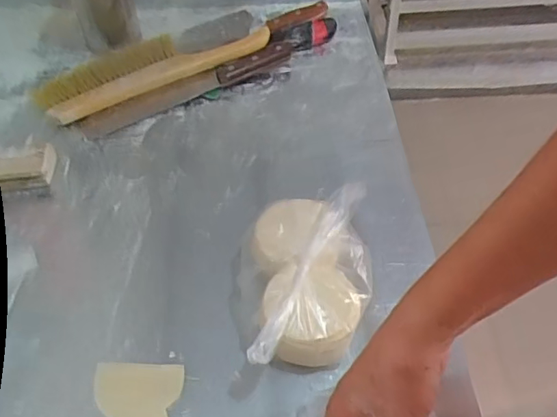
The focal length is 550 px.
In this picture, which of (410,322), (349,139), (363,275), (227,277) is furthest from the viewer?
(349,139)

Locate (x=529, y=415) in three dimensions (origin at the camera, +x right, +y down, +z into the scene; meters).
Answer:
(0.251, 0.208, 0.546)

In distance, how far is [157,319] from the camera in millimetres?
574

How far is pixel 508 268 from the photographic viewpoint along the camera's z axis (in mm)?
375

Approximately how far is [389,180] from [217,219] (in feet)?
0.72

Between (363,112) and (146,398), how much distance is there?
479 millimetres

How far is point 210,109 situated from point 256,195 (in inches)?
6.69

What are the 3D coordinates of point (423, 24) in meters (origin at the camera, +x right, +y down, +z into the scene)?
(0.586, -0.747, 2.207)

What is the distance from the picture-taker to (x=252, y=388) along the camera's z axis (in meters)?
0.53

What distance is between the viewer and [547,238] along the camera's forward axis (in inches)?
14.50

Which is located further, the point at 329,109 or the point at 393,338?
the point at 329,109

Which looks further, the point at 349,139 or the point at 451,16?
the point at 451,16

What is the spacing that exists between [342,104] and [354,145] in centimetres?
9.2

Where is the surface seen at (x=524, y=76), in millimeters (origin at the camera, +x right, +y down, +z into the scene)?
(1035, -554, 2294)

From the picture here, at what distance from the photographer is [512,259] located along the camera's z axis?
373 millimetres

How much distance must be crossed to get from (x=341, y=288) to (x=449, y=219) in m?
1.77

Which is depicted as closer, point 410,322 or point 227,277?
point 410,322

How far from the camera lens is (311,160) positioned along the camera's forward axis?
2.349 feet

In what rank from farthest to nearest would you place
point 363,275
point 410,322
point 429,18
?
point 429,18 > point 363,275 > point 410,322

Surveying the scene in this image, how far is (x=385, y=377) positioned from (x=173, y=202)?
0.37m

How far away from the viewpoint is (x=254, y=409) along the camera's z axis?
1.697 ft

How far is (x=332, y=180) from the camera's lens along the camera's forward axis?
70.2 centimetres

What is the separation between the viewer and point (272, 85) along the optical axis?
80.8 centimetres
